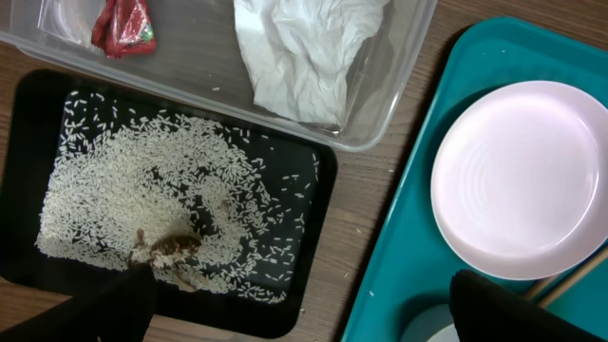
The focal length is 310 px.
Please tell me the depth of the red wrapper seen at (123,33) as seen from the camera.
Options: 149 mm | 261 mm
261 mm
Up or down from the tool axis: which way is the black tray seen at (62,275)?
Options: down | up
down
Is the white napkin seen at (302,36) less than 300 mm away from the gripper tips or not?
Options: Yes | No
Yes
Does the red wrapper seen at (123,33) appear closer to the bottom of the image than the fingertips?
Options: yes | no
no
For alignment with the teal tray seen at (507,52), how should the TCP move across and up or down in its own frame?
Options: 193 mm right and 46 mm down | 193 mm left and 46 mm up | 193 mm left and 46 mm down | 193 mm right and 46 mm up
193 mm right and 46 mm up
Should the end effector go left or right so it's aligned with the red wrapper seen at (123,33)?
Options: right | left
left
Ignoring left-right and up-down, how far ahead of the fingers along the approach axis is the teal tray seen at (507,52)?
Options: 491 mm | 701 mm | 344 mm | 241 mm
241 mm
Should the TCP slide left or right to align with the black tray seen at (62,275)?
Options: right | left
left
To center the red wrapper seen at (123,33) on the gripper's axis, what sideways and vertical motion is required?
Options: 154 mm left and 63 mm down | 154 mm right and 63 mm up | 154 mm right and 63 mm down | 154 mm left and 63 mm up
154 mm left and 63 mm up
